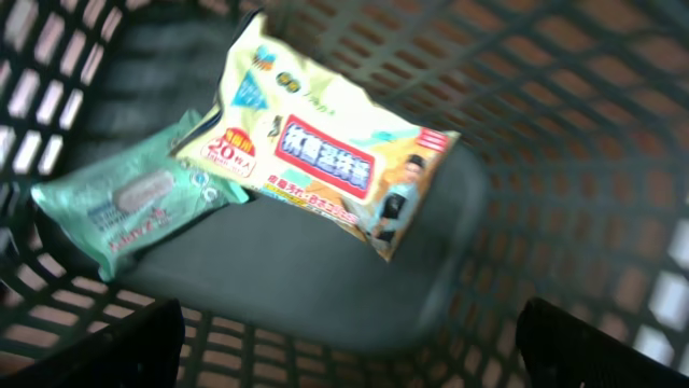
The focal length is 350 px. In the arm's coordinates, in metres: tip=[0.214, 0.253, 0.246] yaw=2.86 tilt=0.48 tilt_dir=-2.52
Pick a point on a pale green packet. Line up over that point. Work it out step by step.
Pale green packet: at (123, 201)
Spot straight below the gripper: (266, 211)
Offset right in the picture ≈ -0.105 m
Offset up in the picture ≈ 0.014 m
Picture right, in the arm's axes = (cos(yaw), sin(yaw)) = (cos(2.86), sin(2.86)) = (-0.961, 0.278)
Picture up, in the arm's axes = (-sin(yaw), cos(yaw)) = (-0.278, -0.961)
Move = offset right × picture right + offset up × picture up = -0.105 × (-0.961, 0.278) + 0.014 × (-0.278, -0.961) = (0.097, -0.043) m
Target = tip + move = (0.214, 0.253) + (0.097, -0.043) = (0.311, 0.210) m
Length of the move = √(0.097² + (-0.043)²) = 0.106 m
Lined up before the move (within 0.02 m)? 0.106 ≥ 0.02, so no
